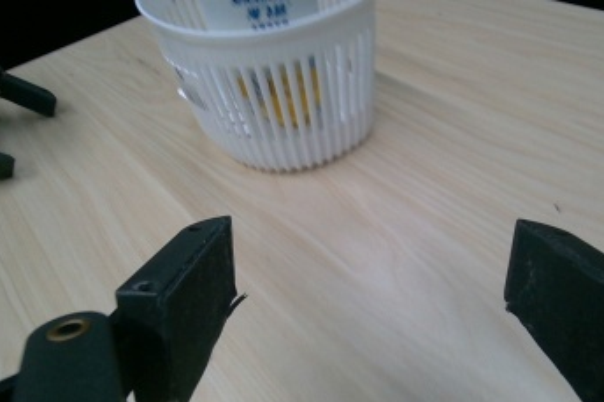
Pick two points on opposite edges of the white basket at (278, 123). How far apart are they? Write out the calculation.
Real size ~ 12.5 cm
Edge pixels: (178, 86), (374, 86)
Size in pixels = 374 - 178 = 196 px
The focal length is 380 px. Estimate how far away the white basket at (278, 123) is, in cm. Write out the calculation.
Distance from the camera = focal length * real size / size in pixels = 380 * 12.5 / 196 = 24.2 cm
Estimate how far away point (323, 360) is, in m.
0.18
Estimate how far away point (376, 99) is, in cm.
31.2
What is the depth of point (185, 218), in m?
0.25
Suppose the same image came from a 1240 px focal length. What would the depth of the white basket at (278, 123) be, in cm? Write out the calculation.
Distance from the camera = focal length * real size / size in pixels = 1240 * 12.5 / 196 = 79.1 cm
